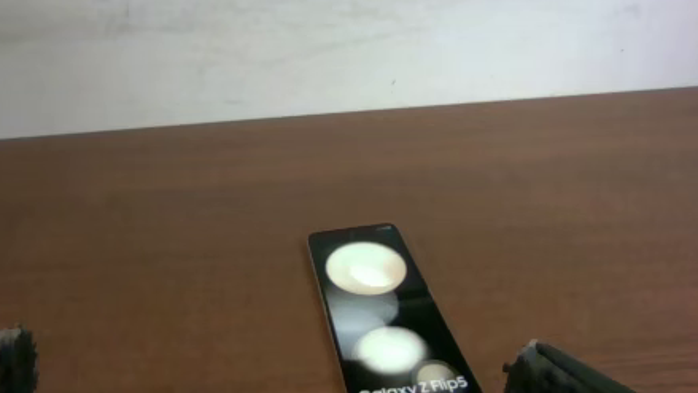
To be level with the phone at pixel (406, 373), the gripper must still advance 141mm.
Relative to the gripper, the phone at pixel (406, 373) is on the right.
